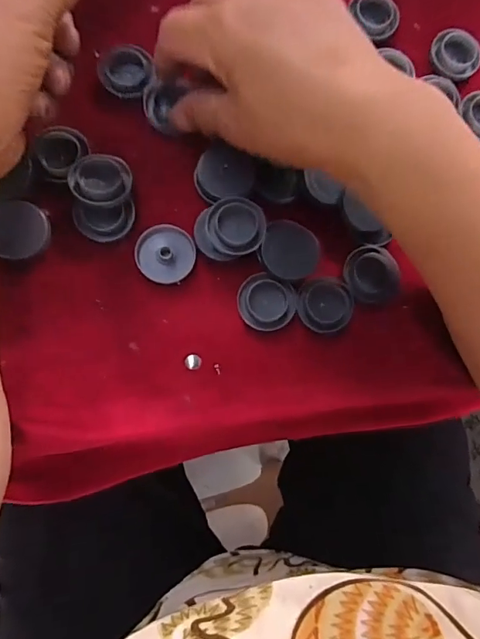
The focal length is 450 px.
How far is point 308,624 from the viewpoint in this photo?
0.23 metres

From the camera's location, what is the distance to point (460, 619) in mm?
217

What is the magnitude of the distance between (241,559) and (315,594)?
141 millimetres

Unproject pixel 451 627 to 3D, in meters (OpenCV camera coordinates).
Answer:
(0.102, 0.150, 0.215)

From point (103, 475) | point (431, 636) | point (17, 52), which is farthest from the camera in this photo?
point (103, 475)

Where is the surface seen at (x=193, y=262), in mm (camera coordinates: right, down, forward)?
(-27, -33, 264)

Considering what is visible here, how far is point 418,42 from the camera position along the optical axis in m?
0.30

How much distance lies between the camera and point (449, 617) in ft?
0.71

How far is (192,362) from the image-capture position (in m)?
0.27

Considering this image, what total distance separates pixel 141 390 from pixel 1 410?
0.07 metres

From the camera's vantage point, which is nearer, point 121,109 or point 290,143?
point 290,143

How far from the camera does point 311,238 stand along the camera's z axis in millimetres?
264

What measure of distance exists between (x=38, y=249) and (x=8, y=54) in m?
0.10

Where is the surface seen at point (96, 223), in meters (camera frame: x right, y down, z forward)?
(-0.081, -0.054, 0.259)

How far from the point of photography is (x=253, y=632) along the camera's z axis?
0.23 meters

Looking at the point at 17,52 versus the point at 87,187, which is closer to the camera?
the point at 17,52

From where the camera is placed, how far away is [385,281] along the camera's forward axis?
27.1 centimetres

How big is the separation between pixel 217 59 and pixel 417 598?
0.924ft

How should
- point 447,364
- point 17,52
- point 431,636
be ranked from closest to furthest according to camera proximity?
point 17,52, point 431,636, point 447,364

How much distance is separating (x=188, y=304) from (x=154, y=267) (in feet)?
0.09

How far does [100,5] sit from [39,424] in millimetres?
258

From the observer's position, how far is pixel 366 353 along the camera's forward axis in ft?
0.88

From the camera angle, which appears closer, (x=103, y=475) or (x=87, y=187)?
(x=87, y=187)
